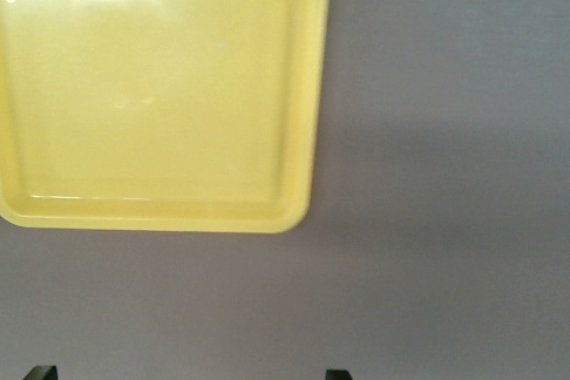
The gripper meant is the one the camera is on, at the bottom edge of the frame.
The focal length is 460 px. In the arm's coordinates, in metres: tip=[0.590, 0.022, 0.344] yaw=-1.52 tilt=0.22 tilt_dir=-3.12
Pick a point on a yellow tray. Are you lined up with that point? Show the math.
Yellow tray: at (146, 81)
Going straight down, the gripper lands at: (214, 162)
Offset right in the image ≈ -0.067 m
Offset up in the image ≈ 0.085 m
Image right, in the arm's axes = (cos(yaw), sin(yaw)) = (cos(-1.52), sin(-1.52)) = (0.051, -0.999)
Image up, in the arm's axes = (-sin(yaw), cos(yaw)) = (0.999, 0.051)
Move = offset right × image right + offset up × image up = -0.067 × (0.051, -0.999) + 0.085 × (0.999, 0.051) = (0.081, 0.071) m
Goal = tip + move = (0.590, 0.022) + (0.081, 0.071) = (0.671, 0.093) m
Distance to move = √(0.081² + 0.071²) = 0.108 m
Lined up (within 0.02 m)? 0.108 ≥ 0.02, so no
